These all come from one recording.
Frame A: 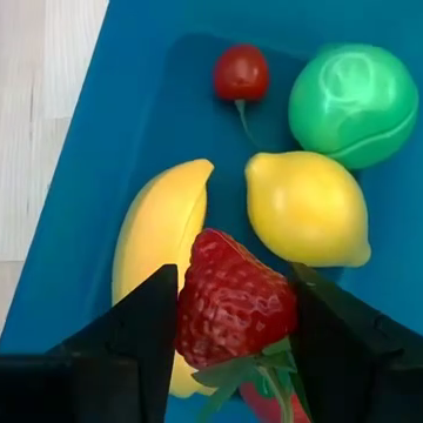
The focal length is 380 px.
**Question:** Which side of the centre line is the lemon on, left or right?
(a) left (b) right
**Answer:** (b)

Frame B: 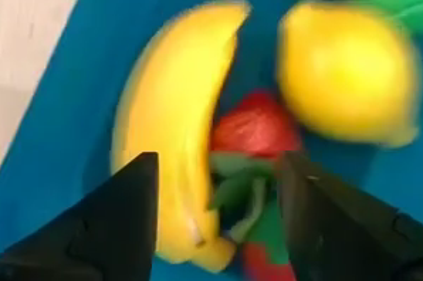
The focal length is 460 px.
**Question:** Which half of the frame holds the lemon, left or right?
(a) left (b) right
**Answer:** (b)

